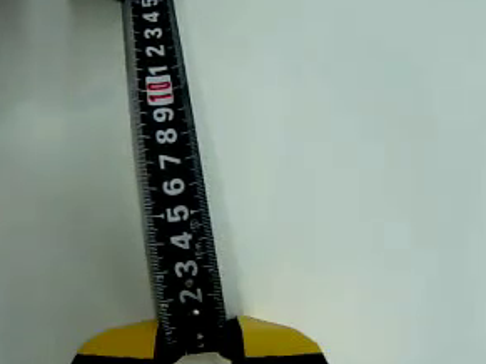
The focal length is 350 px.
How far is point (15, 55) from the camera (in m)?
0.165
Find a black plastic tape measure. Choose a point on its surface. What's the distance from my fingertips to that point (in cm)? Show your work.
Where the fingertips would meet: at (213, 315), depth: about 12.5 cm
Black plastic tape measure: at (181, 249), depth: about 11.7 cm
Ahead = object depth - fingertip depth = 11.7 - 12.5 = -0.8 cm
Right of the fingertips: about -1.1 cm
Down from the fingertips: about -2.9 cm
Straight-line distance = sqrt(ahead^2 + right^2 + down^2) = sqrt((-0.8)^2 + (-1.1)^2 + (-2.9)^2) = 3.2 cm
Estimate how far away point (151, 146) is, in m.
0.127
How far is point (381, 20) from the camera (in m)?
0.156
